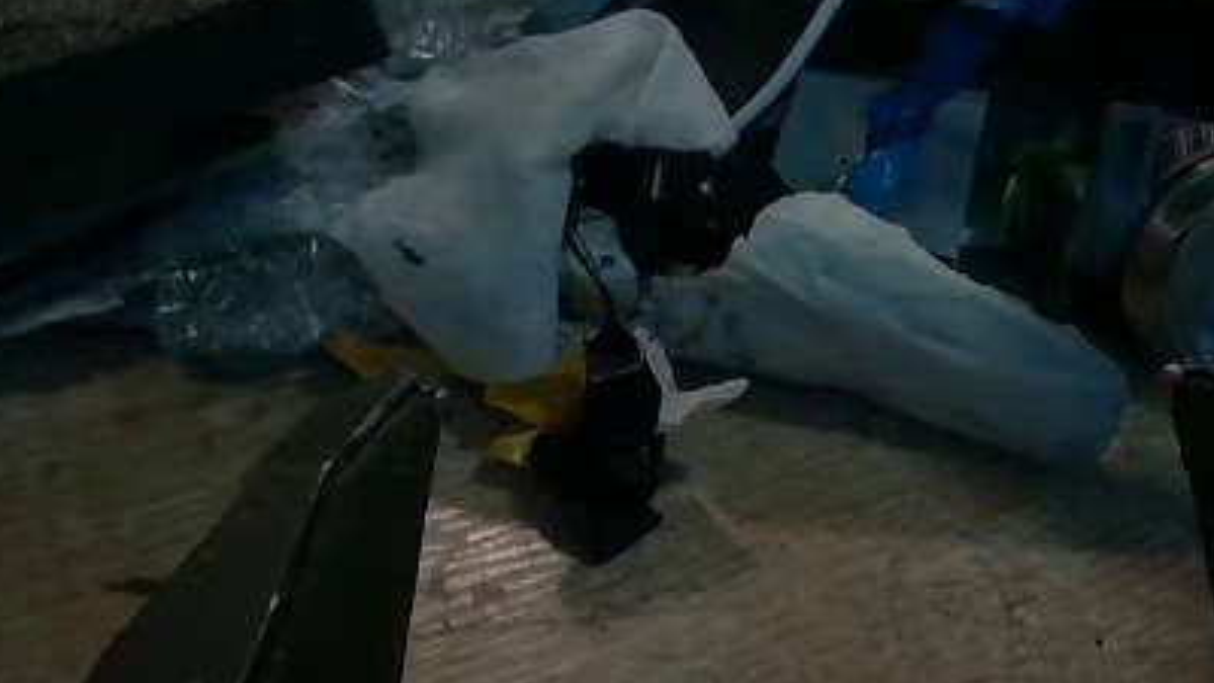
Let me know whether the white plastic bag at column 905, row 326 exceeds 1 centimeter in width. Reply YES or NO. YES.
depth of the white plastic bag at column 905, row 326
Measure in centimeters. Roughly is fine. 23 centimeters.
